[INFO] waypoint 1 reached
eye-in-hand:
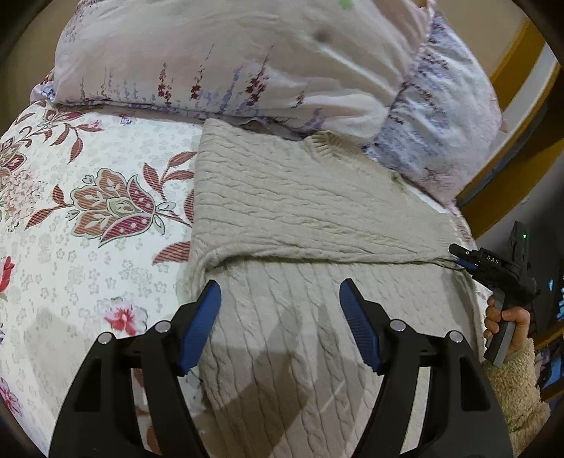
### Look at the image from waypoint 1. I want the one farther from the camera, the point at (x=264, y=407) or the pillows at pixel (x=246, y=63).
The pillows at pixel (x=246, y=63).

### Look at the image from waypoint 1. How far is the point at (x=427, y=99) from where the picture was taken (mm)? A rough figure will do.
276 millimetres.

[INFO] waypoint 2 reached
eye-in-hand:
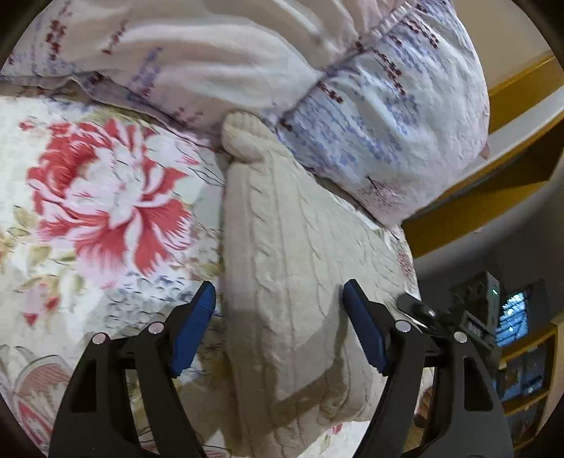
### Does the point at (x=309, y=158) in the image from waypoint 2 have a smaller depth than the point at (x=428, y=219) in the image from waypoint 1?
Yes.

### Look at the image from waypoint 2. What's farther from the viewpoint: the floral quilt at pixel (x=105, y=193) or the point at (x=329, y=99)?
The point at (x=329, y=99).

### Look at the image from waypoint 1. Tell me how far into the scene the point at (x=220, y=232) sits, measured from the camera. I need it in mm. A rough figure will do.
132 millimetres.

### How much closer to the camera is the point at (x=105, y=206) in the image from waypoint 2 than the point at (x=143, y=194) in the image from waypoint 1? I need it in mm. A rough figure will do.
51 millimetres.

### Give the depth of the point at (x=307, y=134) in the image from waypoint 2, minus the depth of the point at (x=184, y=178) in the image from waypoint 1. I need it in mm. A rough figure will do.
60 millimetres.

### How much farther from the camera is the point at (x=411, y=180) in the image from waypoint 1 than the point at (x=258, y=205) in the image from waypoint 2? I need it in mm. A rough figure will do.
286 millimetres.

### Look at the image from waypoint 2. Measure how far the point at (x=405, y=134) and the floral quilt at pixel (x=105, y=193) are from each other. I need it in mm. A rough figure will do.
319 millimetres.

